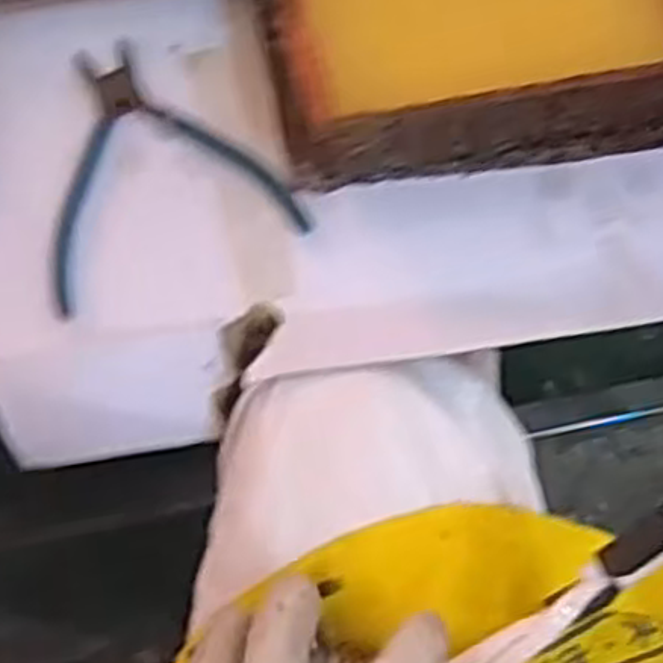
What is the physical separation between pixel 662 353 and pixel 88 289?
0.961 meters

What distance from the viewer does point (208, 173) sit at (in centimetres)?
55.3

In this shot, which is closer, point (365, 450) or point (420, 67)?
point (365, 450)

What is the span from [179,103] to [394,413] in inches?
8.19

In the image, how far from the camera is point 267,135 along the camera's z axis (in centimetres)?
56.0

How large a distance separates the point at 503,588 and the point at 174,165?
264 millimetres

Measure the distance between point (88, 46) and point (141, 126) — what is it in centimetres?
5.6

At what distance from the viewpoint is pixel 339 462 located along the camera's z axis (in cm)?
46.1

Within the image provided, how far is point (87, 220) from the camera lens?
1.798 feet

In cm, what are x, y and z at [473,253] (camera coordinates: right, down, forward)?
(7.1, -3.9, 53.4)

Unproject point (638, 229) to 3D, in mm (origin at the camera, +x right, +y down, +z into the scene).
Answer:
(155, -52, 536)

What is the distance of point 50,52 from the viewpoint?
0.579m

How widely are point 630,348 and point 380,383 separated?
35.80 inches

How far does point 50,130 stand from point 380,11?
0.177 m

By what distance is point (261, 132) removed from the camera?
561 millimetres

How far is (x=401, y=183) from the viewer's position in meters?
0.548

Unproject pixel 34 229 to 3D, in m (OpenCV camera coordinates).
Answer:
(-0.144, -0.050, 0.546)

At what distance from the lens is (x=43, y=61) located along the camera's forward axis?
1.890 ft

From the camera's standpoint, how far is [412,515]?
45.2 centimetres

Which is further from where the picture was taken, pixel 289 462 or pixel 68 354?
pixel 68 354

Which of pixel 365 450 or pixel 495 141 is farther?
pixel 495 141
